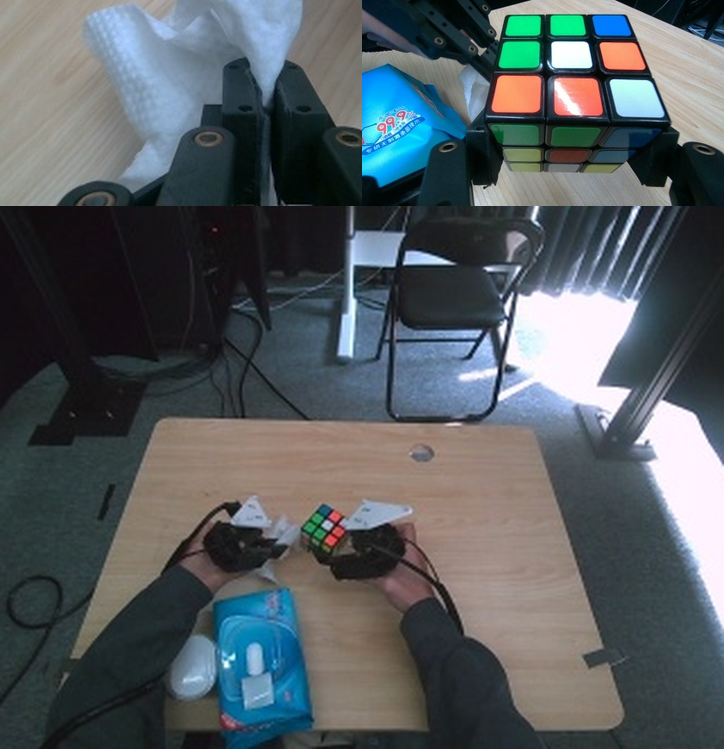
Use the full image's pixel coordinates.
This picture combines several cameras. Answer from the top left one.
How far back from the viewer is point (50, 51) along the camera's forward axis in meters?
0.19

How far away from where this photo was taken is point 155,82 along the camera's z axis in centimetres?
12.0

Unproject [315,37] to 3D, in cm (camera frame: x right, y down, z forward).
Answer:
(7.3, -3.5, 17.1)

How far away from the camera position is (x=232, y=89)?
85 millimetres

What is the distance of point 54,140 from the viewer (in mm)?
175

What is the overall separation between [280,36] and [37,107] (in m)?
0.14

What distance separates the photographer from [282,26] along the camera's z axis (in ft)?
0.29

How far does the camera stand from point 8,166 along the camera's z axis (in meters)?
0.17

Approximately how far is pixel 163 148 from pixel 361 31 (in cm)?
12.6

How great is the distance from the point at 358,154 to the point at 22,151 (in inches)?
6.26

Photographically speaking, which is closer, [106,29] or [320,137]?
[320,137]

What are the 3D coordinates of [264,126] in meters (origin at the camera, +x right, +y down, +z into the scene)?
(0.023, 0.006, 0.088)

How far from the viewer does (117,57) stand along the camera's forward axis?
12.5cm

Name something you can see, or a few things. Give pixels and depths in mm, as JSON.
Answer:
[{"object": "crumpled white wipe", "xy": [211, 62], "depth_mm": 108}]

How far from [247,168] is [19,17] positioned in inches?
7.08

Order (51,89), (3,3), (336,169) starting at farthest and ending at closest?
(3,3)
(51,89)
(336,169)

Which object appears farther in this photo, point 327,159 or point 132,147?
point 132,147

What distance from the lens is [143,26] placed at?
0.414 feet
